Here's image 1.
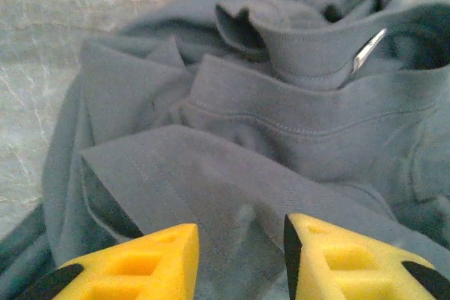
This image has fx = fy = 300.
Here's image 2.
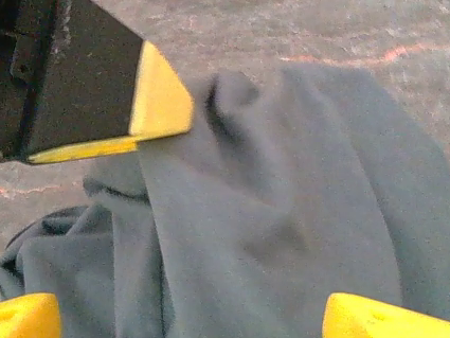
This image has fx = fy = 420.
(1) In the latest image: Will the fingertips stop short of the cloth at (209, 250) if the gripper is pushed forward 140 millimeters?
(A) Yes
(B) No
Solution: B
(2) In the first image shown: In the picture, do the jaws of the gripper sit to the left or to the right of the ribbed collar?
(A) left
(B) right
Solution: A
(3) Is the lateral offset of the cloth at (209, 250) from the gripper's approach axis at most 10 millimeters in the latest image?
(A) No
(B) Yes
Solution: A
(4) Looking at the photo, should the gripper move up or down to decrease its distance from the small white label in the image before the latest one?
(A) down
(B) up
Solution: B
